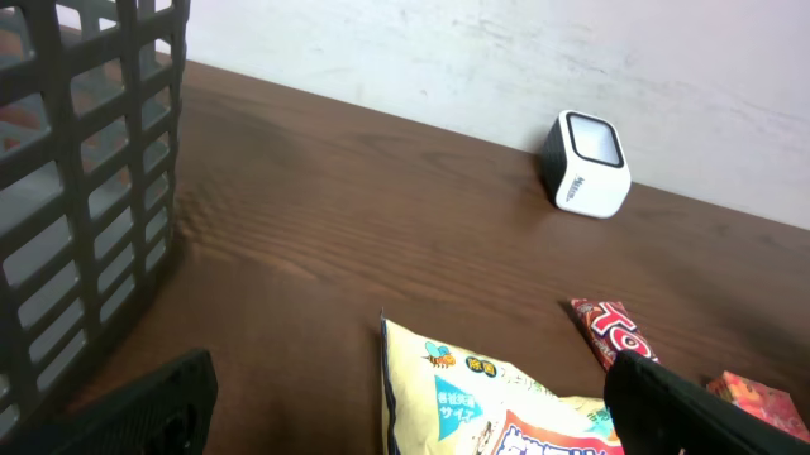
required lateral move for the scanner near (589, 164) = right
the scanner near (589, 164) z distance from camera = 47.2 cm
